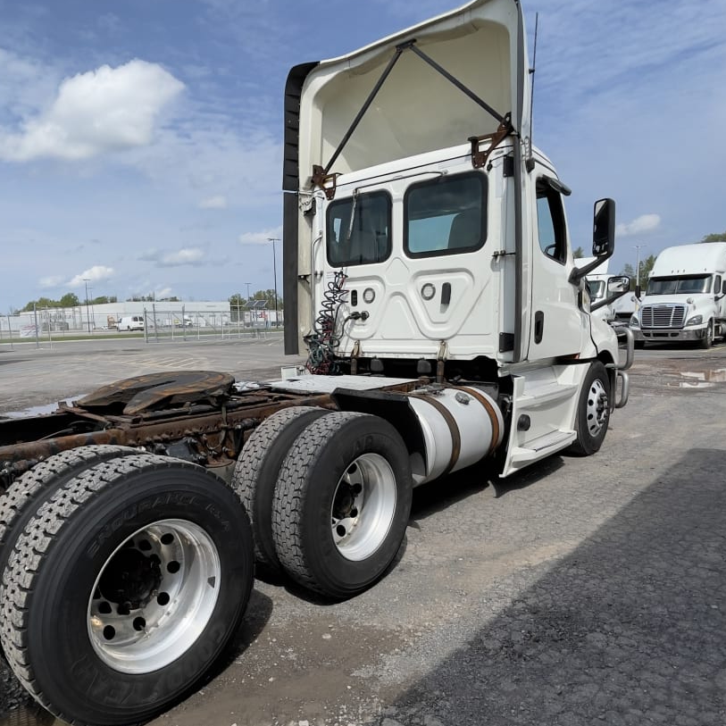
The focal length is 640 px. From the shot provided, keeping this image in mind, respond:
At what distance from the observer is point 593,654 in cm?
311

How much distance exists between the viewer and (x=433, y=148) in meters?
6.71

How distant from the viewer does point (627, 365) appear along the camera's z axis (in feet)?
28.2

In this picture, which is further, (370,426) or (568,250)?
(568,250)

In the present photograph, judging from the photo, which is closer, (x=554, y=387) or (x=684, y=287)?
(x=554, y=387)

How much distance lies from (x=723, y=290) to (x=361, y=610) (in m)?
25.3

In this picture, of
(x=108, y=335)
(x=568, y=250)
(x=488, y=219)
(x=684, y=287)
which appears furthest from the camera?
(x=108, y=335)

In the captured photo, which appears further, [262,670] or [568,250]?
[568,250]

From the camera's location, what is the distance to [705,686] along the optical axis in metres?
2.85

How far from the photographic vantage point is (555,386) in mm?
6482

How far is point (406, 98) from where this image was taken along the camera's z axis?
21.6 feet

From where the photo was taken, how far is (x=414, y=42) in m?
5.88

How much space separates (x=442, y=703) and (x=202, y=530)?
4.16ft

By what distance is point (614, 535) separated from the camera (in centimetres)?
477

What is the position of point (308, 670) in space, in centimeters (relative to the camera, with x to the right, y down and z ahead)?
(-26, 146, 294)

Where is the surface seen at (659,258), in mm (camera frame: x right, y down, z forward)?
(10997, -3831, 25704)

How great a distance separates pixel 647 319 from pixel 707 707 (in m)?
22.7

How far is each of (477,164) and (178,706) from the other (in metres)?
4.66

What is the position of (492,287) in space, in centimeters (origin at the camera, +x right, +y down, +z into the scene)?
(107, -62, 563)

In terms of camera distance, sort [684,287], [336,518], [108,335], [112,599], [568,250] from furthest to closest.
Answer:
[108,335]
[684,287]
[568,250]
[336,518]
[112,599]

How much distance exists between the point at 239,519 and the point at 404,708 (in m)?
1.08

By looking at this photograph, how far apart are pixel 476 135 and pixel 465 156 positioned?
79 cm

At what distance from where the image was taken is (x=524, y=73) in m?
5.24
